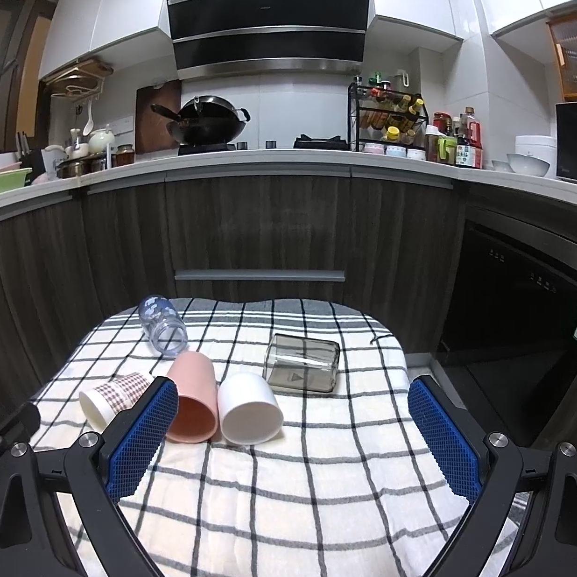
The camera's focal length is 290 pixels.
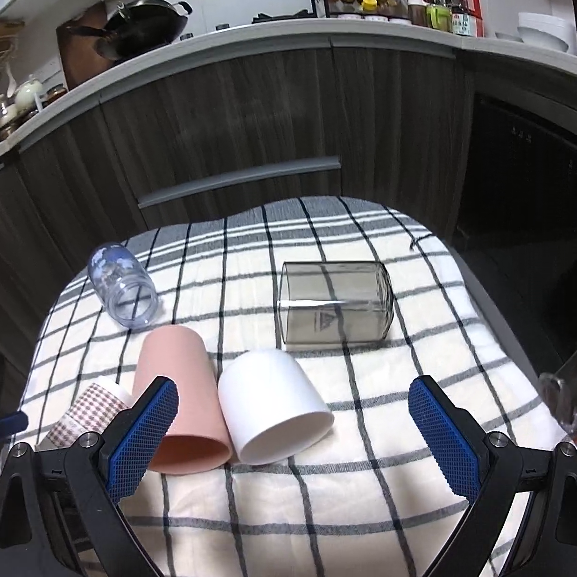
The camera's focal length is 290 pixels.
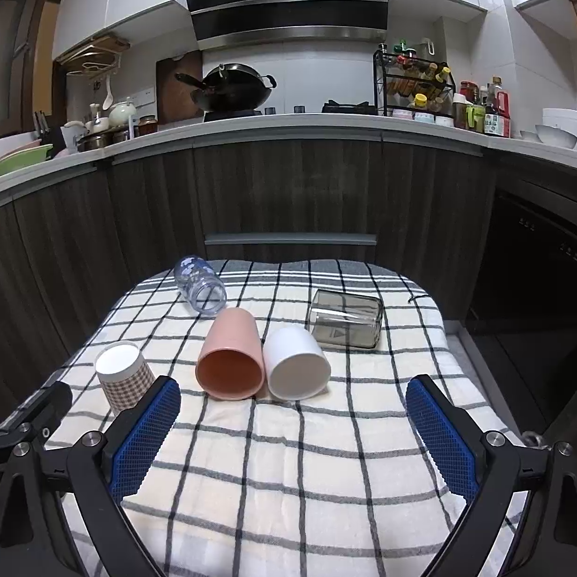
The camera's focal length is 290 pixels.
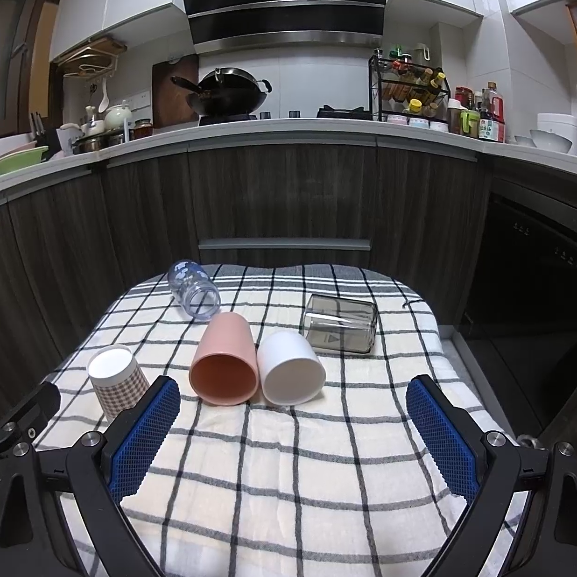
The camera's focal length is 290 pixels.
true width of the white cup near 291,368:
0.062 m
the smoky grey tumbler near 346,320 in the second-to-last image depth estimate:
0.358 m
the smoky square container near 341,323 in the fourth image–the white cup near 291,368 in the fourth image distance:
0.111 m
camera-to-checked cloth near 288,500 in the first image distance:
0.222 m
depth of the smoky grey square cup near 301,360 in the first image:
0.357 m
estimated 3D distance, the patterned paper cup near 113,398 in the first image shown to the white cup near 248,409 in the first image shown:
0.152 m
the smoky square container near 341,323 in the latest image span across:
0.093 m
